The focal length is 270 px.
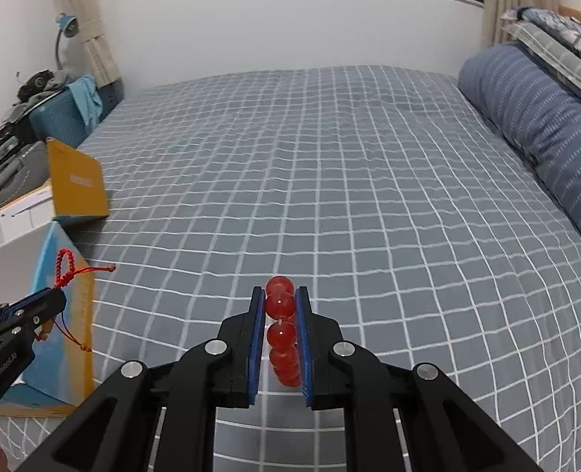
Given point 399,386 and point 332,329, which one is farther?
point 332,329

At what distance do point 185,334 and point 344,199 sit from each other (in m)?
0.317

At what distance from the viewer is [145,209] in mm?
465

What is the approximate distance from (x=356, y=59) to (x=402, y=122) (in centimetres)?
45.6

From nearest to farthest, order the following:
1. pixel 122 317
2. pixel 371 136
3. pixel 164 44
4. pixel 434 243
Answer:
pixel 122 317, pixel 434 243, pixel 371 136, pixel 164 44

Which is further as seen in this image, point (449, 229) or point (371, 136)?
point (371, 136)

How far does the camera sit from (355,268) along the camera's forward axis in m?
0.336

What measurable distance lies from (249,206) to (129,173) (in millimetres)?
385

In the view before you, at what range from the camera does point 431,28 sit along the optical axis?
2.411 ft

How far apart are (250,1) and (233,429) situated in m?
1.212

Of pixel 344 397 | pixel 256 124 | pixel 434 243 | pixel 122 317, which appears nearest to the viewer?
pixel 344 397

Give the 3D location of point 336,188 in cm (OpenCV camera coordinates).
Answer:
(8.2, -8.4, 47.2)

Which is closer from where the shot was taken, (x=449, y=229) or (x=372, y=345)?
(x=372, y=345)

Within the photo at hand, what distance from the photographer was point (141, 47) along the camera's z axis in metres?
0.861

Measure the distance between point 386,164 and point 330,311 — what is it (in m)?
0.359

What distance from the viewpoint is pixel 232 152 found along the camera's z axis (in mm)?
599

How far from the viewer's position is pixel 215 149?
619 millimetres

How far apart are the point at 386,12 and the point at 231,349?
1.169m

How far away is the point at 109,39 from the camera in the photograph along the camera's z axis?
802 mm

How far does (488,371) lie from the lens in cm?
21.1

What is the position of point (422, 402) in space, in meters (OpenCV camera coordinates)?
(0.033, 0.041, 0.052)

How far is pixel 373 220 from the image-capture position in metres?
0.401

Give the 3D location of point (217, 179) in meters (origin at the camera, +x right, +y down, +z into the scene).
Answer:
(-0.142, -0.110, 0.514)
